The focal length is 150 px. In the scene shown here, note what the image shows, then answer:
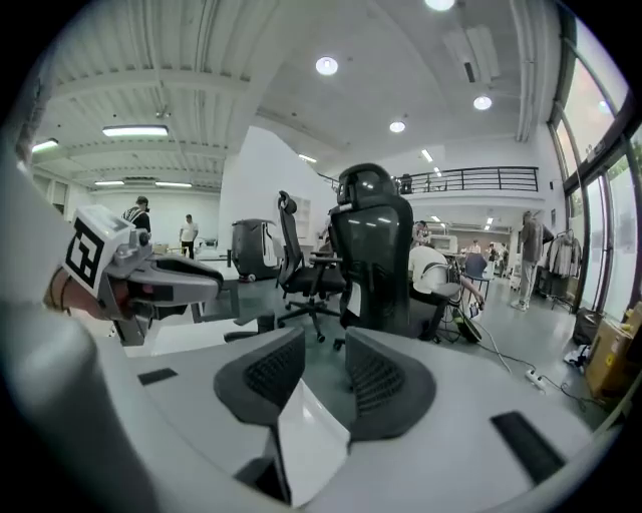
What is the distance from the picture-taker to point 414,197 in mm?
4714

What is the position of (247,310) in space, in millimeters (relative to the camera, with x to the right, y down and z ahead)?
(-853, 587, 1514)

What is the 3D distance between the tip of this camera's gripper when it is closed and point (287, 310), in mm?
1632

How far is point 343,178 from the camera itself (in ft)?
2.00

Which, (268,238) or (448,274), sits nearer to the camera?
(448,274)

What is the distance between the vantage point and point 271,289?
7.241 feet

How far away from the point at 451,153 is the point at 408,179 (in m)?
1.83

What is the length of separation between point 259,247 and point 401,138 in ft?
19.77

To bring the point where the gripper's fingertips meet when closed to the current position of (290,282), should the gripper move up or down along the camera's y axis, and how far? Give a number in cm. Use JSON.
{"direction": "down", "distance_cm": 15.8}

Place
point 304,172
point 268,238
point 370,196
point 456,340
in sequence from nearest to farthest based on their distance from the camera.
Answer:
point 370,196 → point 456,340 → point 268,238 → point 304,172

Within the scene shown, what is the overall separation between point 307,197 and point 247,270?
8.587ft

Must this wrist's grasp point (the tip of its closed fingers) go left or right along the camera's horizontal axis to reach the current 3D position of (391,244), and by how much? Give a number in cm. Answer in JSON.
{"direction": "right", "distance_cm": 24.6}

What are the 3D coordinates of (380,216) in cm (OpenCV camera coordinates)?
(19.9, -14.3, 52.3)

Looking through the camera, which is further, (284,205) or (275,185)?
(275,185)

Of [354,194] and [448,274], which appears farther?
[448,274]

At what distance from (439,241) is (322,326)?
2133 millimetres

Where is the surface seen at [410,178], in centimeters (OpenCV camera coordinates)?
(324.8, -296.1, 500.1)

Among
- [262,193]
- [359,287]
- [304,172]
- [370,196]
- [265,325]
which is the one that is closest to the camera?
[265,325]

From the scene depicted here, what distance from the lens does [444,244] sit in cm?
198.7

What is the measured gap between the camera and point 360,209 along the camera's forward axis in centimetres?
58.7

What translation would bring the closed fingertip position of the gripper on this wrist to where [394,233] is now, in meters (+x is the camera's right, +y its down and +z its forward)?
(0.245, -0.130, 0.387)

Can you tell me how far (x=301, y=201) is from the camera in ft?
12.93

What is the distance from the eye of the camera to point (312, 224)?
4.29m

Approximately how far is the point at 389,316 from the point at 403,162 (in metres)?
6.77

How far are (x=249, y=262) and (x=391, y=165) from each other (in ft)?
21.23

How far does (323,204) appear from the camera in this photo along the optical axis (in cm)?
452.7

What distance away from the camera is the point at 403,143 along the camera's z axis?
4586mm
